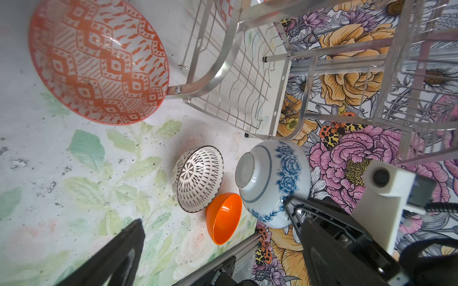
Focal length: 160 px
Which thirds line could the orange-white bowl at x=99, y=62 reach without crossing the centre of the frame: right or left? Format: JSON

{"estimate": "left"}

Was the camera aimed too far left to have the orange-white bowl at x=99, y=62 centred? Format: JSON

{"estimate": "no"}

